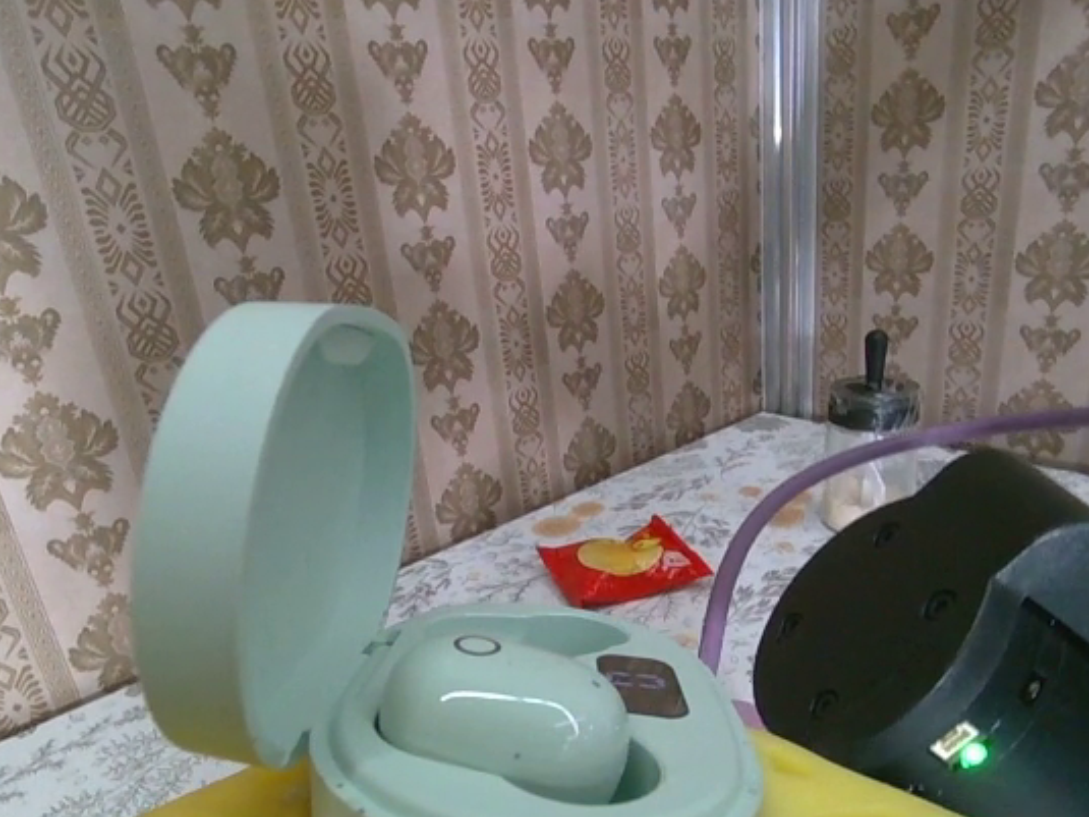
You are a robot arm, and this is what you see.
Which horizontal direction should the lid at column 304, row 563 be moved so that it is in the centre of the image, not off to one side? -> right
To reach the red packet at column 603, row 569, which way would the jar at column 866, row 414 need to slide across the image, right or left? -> left
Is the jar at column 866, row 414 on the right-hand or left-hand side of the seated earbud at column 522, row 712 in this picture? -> right
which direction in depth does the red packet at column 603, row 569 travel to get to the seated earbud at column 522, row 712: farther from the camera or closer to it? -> closer
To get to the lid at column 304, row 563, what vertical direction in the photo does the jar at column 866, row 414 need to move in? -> down
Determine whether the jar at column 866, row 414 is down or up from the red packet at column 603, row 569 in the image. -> up
